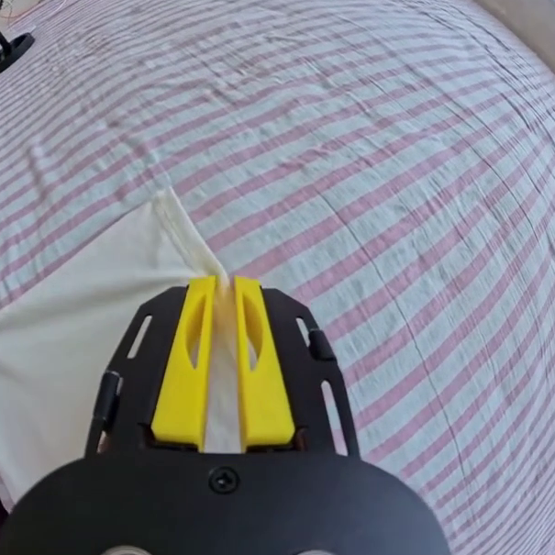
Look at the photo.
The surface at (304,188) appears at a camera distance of 25.5 centimeters.
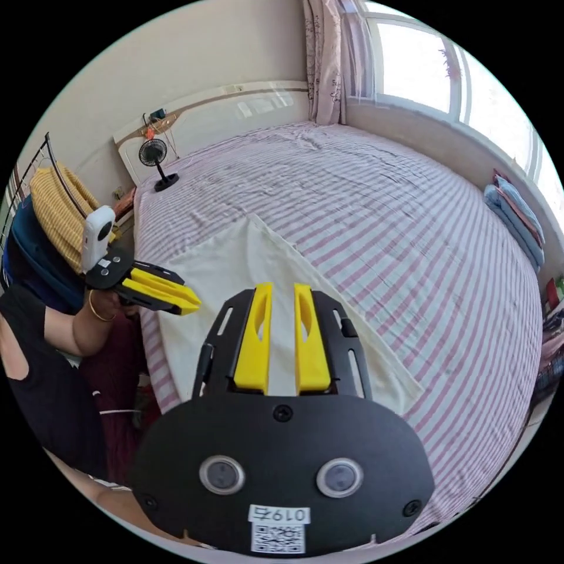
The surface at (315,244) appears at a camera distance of 40.7 centimeters.
